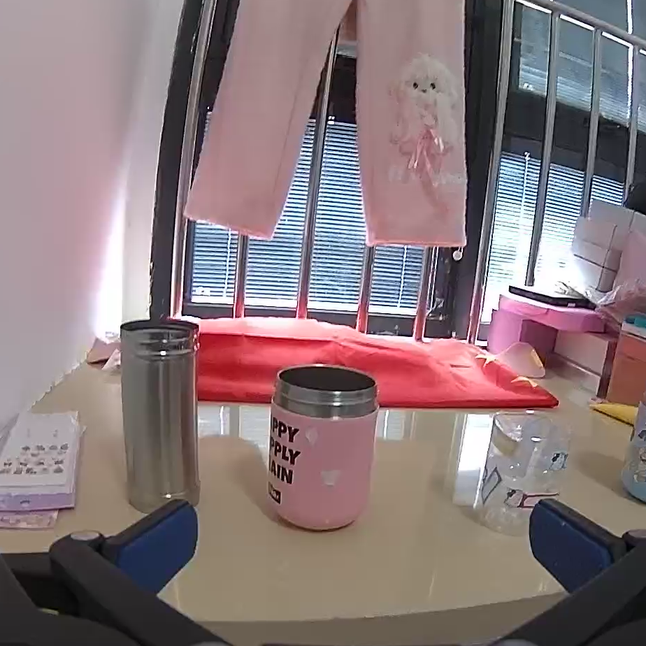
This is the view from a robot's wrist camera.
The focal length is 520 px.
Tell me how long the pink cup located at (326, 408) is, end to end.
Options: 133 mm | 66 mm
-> 133 mm
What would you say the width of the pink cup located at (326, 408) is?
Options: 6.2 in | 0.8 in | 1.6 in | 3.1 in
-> 3.1 in
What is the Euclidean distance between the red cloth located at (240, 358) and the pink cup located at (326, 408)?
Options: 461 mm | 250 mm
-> 461 mm
